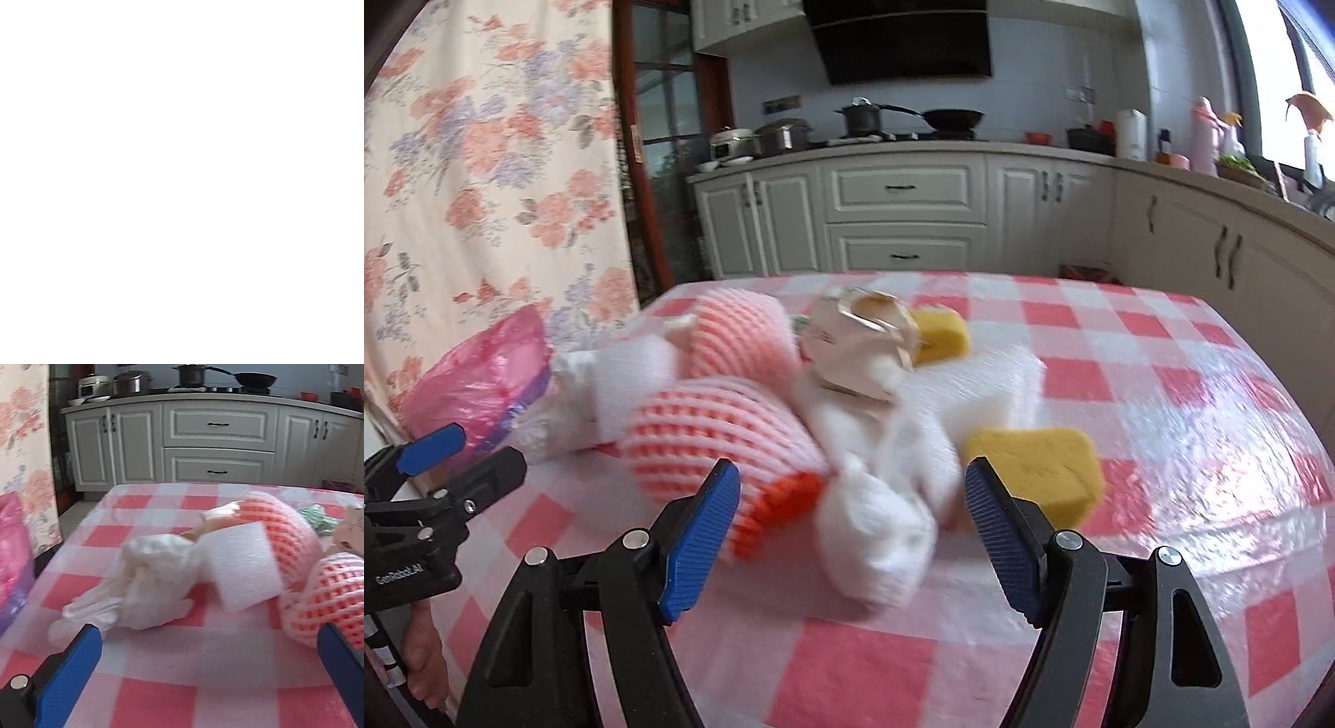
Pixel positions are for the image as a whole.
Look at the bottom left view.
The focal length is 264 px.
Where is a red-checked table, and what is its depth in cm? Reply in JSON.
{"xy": [211, 720], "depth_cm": 14.9}
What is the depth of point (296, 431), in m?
1.48
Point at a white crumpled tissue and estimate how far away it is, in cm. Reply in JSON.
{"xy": [147, 588], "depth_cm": 19.5}
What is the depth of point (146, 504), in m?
0.42
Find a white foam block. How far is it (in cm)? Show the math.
Pixel: (245, 567)
Opposite edges: (222, 529), (249, 607)
Size in the image = sqrt((249 - 222)^2 + (607 - 529)^2) = 83 px
Real size ≈ 6.2 cm
Depth = focal length * real size / size in the image = 264 * 6.2 / 83 = 19.7 cm
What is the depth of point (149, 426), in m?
1.56
